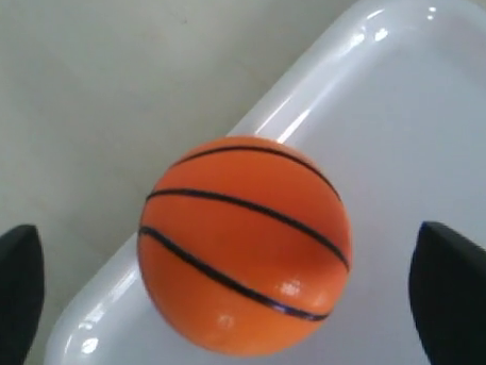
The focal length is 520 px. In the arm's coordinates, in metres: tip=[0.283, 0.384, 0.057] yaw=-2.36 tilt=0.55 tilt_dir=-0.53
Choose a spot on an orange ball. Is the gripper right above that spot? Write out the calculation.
Orange ball: pixel (245, 245)
Going straight down, the gripper lands at: (228, 260)
Offset right in the picture ≈ 0.004 m
Offset up in the picture ≈ 0.004 m
Picture right, in the arm's axes = (cos(yaw), sin(yaw)) = (cos(-2.36), sin(-2.36)) = (-0.710, -0.704)
Picture up, in the arm's axes = (-sin(yaw), cos(yaw)) = (0.704, -0.710)
Move = offset right × picture right + offset up × picture up = 0.004 × (-0.710, -0.704) + 0.004 × (0.704, -0.710) = (0.000, -0.006) m
New position = tip + move = (0.283, 0.384) + (0.000, -0.006) = (0.283, 0.378) m
Distance to move = √(0.000² + (-0.006)²) = 0.006 m
Lined up (within 0.02 m)? 0.006 < 0.02, so yes
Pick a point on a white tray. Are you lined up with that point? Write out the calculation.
White tray: pixel (445, 123)
Going straight down, the gripper lands at: (228, 260)
Offset right in the picture ≈ 0.068 m
Offset up in the picture ≈ 0.044 m
Picture right, in the arm's axes = (cos(yaw), sin(yaw)) = (cos(-2.36), sin(-2.36)) = (-0.710, -0.704)
Picture up, in the arm's axes = (-sin(yaw), cos(yaw)) = (0.704, -0.710)
Move = offset right × picture right + offset up × picture up = 0.068 × (-0.710, -0.704) + 0.044 × (0.704, -0.710) = (-0.017, -0.079) m
New position = tip + move = (0.283, 0.384) + (-0.017, -0.079) = (0.266, 0.305) m
Distance to move = √((-0.017)² + (-0.079)²) = 0.081 m
Lined up (within 0.02 m)? 0.081 ≥ 0.02, so no
